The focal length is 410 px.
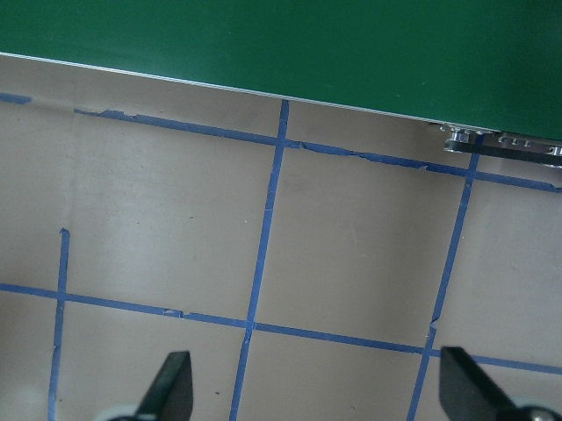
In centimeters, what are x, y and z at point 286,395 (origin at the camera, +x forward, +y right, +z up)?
(55.6, 0.5, -25.2)

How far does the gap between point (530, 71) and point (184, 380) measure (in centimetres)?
44.4

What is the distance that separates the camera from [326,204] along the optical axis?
51.0 centimetres

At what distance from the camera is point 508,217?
51.4 cm

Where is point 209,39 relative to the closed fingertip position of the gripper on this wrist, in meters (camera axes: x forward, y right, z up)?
(0.247, -0.085, 0.229)

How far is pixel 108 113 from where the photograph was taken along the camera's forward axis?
490 mm

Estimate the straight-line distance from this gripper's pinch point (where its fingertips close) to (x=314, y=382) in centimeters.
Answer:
43.2

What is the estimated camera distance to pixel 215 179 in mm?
505

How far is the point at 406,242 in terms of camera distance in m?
0.519

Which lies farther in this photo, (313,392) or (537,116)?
(313,392)

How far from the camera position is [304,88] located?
0.413 m

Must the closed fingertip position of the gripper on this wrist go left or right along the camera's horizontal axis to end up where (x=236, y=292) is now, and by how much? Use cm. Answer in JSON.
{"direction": "left", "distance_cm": 7.2}

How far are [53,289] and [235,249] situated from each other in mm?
244

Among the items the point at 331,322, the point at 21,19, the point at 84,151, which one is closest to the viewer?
the point at 21,19

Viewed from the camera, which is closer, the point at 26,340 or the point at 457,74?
the point at 457,74

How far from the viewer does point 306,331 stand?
21.27 inches

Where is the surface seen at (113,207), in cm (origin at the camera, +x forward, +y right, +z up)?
(51.0, -21.1, 0.4)

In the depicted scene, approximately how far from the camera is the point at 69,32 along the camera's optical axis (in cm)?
40.5

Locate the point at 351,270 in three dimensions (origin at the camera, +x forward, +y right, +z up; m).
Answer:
(0.526, 0.089, -0.077)

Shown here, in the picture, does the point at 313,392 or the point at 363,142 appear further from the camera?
the point at 313,392

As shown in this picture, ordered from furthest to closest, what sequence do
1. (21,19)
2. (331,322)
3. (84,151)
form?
(331,322)
(84,151)
(21,19)

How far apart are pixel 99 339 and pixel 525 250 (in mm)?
567

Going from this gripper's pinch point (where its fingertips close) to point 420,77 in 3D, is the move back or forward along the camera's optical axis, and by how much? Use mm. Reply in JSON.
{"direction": "forward", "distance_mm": 253}

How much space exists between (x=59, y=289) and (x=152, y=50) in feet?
1.087

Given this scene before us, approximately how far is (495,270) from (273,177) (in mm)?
310

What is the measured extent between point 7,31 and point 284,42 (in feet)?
0.910

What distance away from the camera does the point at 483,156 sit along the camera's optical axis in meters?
0.500
